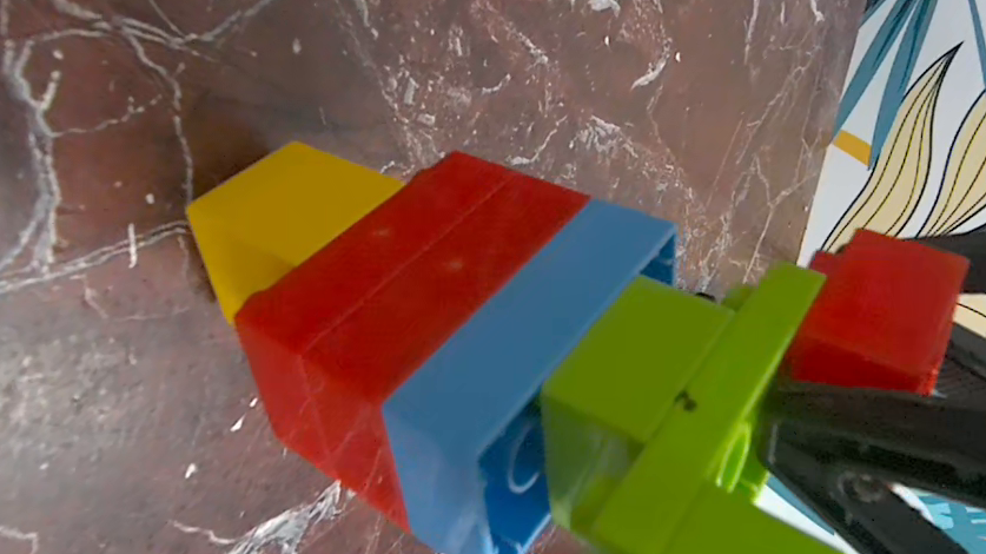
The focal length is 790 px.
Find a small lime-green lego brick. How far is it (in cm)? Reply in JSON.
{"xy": [611, 391], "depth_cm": 12.1}
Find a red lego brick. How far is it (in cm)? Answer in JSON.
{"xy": [879, 323], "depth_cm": 13.5}
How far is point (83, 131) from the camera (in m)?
0.157
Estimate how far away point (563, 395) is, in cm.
12.2
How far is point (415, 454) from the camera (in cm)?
12.5
